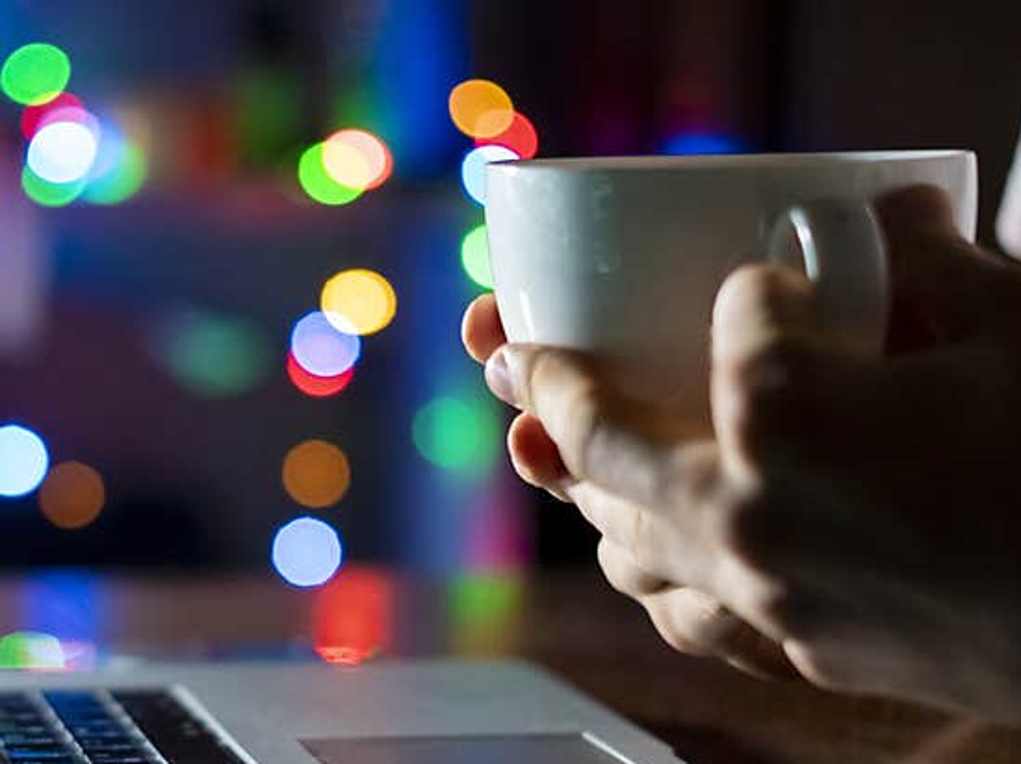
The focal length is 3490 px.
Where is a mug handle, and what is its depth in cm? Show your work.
Pixel: (840, 266)
Edge pixels: (810, 201), (878, 355)
Size in pixels = sqrt((878 - 810)**2 + (355 - 201)**2) = 168 px
True size ~ 3.4 cm
Depth = focal length * true size / size in pixels = 3490 * 3.4 / 168 = 70.6 cm
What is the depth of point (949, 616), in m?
0.698
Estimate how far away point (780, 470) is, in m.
0.688
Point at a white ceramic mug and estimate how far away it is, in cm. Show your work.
Pixel: (684, 247)
Edge pixels: (494, 277), (977, 206)
Size in pixels = sqrt((977 - 494)**2 + (277 - 206)**2) = 488 px
True size ~ 10.7 cm
Depth = focal length * true size / size in pixels = 3490 * 10.7 / 488 = 76.5 cm
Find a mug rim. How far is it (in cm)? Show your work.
Pixel: (734, 160)
Edge pixels: (485, 167), (975, 152)
Size in pixels = sqrt((975 - 485)**2 + (167 - 152)**2) = 490 px
True size ~ 10.8 cm
Depth = focal length * true size / size in pixels = 3490 * 10.8 / 490 = 76.9 cm
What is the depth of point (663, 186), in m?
0.759
